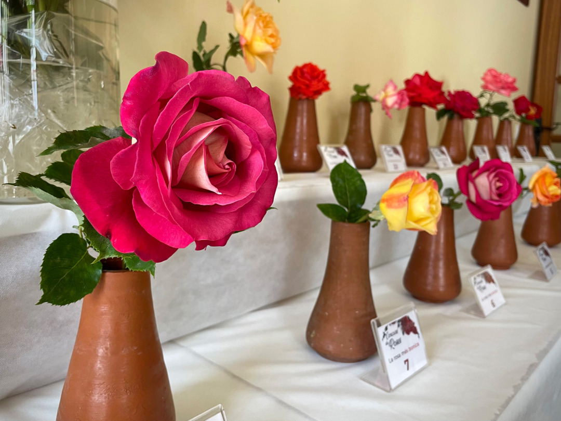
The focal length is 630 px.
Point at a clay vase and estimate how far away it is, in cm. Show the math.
Position in the image: (345, 298)
Opposite edges: (339, 360), (350, 224)
Span in the image = sqrt((350 - 339)**2 + (360 - 224)**2) = 136 px
Actual span ~ 13.4 cm
Depth = focal length * actual span / span in the image = 630 * 13.4 / 136 = 62.1 cm
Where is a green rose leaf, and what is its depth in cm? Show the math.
Position in the image: (84, 138)
Opposite edges: (39, 155), (124, 130)
Span in the image = sqrt((124 - 39)**2 + (155 - 130)**2) = 89 px
Actual span ~ 5.4 cm
Depth = focal length * actual span / span in the image = 630 * 5.4 / 89 = 38.2 cm
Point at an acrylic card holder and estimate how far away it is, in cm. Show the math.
Position in the image: (398, 349)
Opposite edges: (388, 391), (406, 304)
Span in the image = sqrt((406 - 388)**2 + (391 - 304)**2) = 89 px
Actual span ~ 8.3 cm
Depth = focal length * actual span / span in the image = 630 * 8.3 / 89 = 58.8 cm
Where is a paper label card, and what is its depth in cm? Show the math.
Position in the image: (486, 290)
Opposite edges: (480, 269), (493, 311)
Span in the image = sqrt((493 - 480)**2 + (311 - 269)**2) = 44 px
Actual span ~ 5.4 cm
Depth = focal length * actual span / span in the image = 630 * 5.4 / 44 = 77.3 cm
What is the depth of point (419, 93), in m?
1.166
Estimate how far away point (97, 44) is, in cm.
56.4
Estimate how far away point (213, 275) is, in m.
0.669
